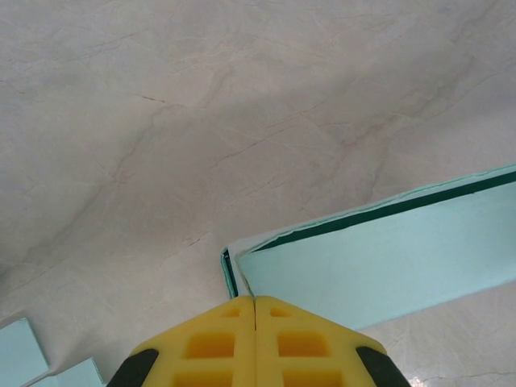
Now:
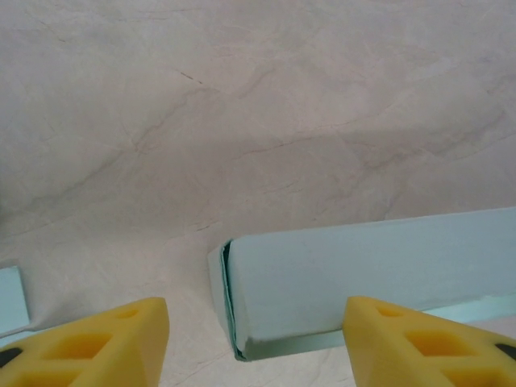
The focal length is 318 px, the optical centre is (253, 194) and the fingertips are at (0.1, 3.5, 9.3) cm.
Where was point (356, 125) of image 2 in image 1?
[325, 106]
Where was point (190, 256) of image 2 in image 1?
[188, 272]
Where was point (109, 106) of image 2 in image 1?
[80, 145]
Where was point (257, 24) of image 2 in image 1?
[206, 31]
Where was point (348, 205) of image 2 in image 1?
[333, 187]
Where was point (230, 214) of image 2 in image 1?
[218, 223]
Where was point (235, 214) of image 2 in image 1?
[223, 222]
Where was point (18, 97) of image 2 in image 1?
out of view
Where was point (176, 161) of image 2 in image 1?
[155, 183]
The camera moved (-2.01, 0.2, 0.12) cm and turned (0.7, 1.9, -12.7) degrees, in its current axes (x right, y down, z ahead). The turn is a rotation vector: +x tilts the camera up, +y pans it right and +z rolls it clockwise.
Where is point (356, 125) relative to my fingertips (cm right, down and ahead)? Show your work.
In image 1: (325, 106)
Lens distortion: small
Corrected for the turn = (325, 106) rotated by (-0.7, -1.9, 12.7) degrees = (331, 127)
Shift in x = 331 - 356 = -25 px
Pixels from centre = 331 - 253 = 78 px
Depth = (focal length * move right - pixels from centre * move ahead) / shift = (318 * (-2.01) - 78 * 0.12) / (-25) = (-639.18 - 9.36) / (-25) = -648.54 / (-25) = 25.9 cm
Right of the camera = (x - centre x) * depth / focal length = (356 - 253) * 25.9 / 318 = 8.4 cm
Down from the camera = (y - centre y) * depth / focal length = (125 - 194) * 25.9 / 318 = -5.6 cm
From the fingertips = (right, down, depth) - fingertips = (8.4, -5.6, 25.9) - (0.1, 3.5, 9.3) = (8.3, -9.1, 16.6) cm
Between the fingers? no
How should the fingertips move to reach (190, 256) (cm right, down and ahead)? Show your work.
In image 1: (188, 272)
Lens distortion: small
Corrected for the turn = (188, 272) rotated by (-0.7, -1.9, 12.7) degrees = (161, 259)
Shift in x = 161 - 190 = -29 px
Pixels from centre = 161 - 253 = -92 px
Depth = (focal length * move right - pixels from centre * move ahead) / shift = (318 * (-2.01) - (-92) * 0.12) / (-29) = (-639.18 - (-11.04)) / (-29) = -628.14 / (-29) = 21.7 cm
Right of the camera = (x - centre x) * depth / focal length = (190 - 253) * 21.7 / 318 = -4.3 cm
Down from the camera = (y - centre y) * depth / focal length = (256 - 194) * 21.7 / 318 = 4.2 cm
From the fingertips = (right, down, depth) - fingertips = (-4.3, 4.2, 21.7) - (0.1, 3.5, 9.3) = (-4.4, 0.7, 12.4) cm
Between the fingers? no
